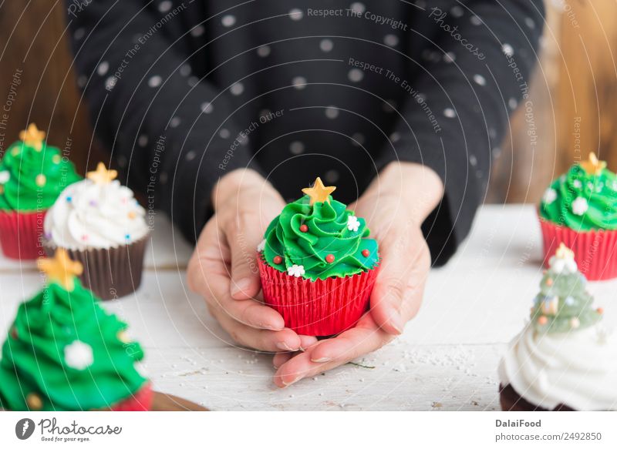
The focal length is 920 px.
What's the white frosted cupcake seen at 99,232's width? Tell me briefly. 6.9 cm or so.
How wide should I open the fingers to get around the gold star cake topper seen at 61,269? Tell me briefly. Looks like 1.9 cm.
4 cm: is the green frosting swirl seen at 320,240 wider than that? Yes
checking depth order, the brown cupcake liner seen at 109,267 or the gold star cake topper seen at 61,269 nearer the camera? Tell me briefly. The gold star cake topper.
